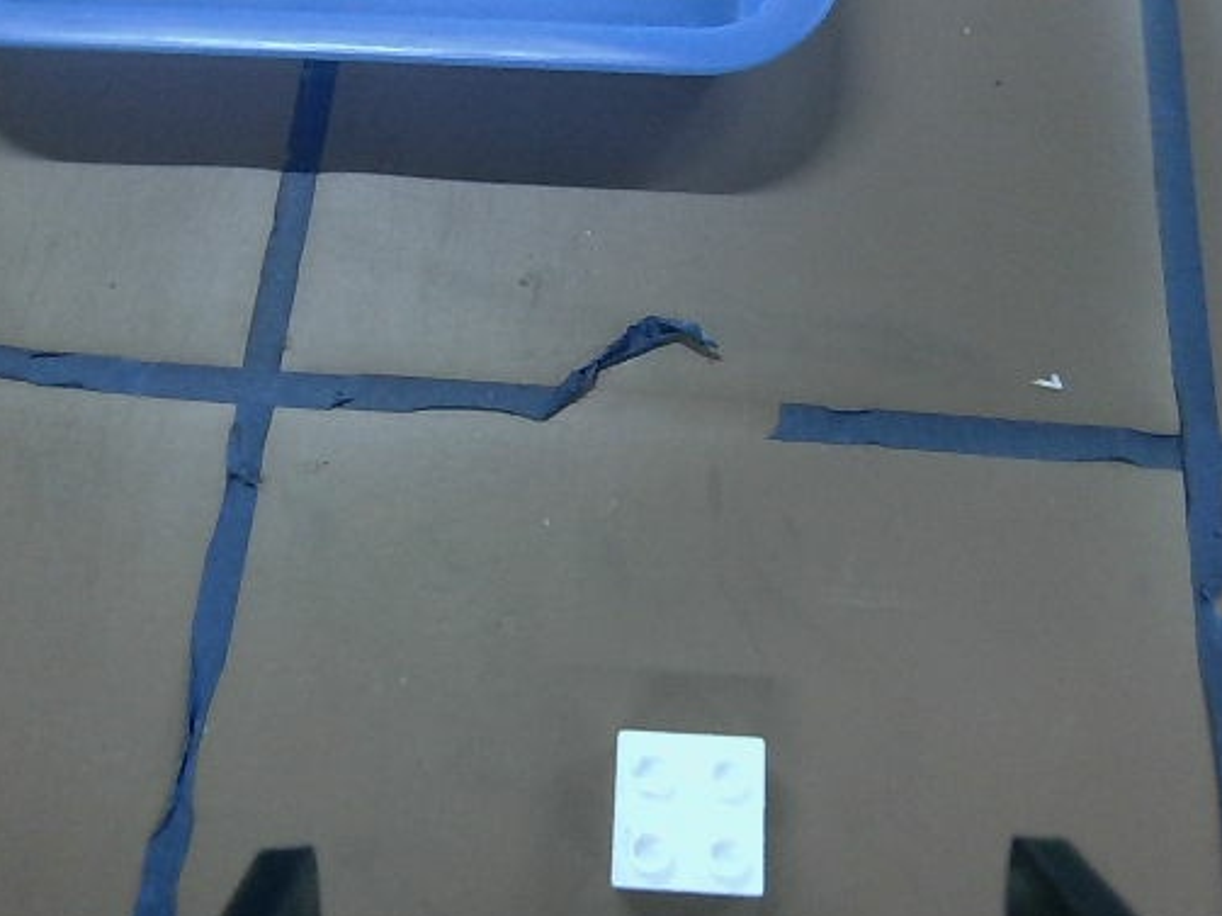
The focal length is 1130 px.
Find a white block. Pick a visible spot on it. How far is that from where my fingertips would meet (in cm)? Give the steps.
Where the fingertips would meet: pixel (656, 871), depth ≈ 16.0 cm
White block: pixel (691, 803), depth ≈ 23.9 cm
Forward = object depth − fingertip depth = 23.9 − 16.0 = 7.9 cm
Right of the fingertips ≈ 1.3 cm
Down from the fingertips ≈ 1.4 cm
Total distance = √(forward² + right² + down²) = √(7.9² + 1.3² + 1.4²) = 8.1 cm
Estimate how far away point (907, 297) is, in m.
0.296
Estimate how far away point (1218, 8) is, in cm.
32.0
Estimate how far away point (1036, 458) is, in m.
0.280
